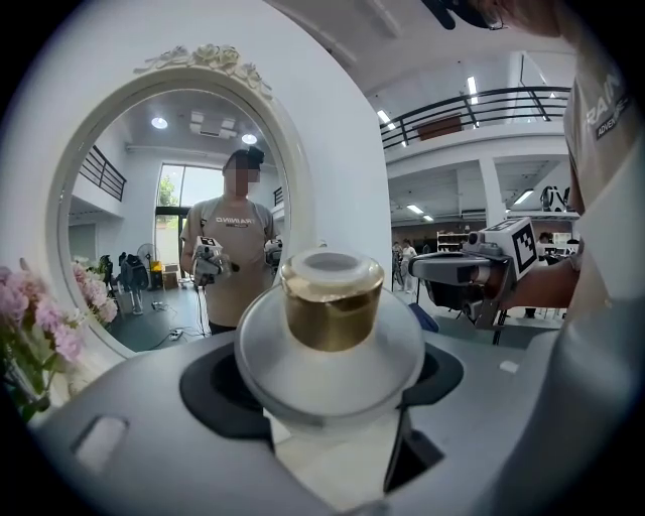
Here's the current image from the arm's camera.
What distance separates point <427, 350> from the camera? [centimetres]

About 6.5 centimetres from the camera.

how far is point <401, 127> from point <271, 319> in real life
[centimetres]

~353.2 centimetres

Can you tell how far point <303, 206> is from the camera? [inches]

It's roughly 12.1 inches from the lens.

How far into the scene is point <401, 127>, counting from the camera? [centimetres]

Depth: 218.0 centimetres.

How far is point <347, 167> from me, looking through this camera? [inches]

That's 19.3 inches.

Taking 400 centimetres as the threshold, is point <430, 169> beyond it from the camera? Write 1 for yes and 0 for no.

0

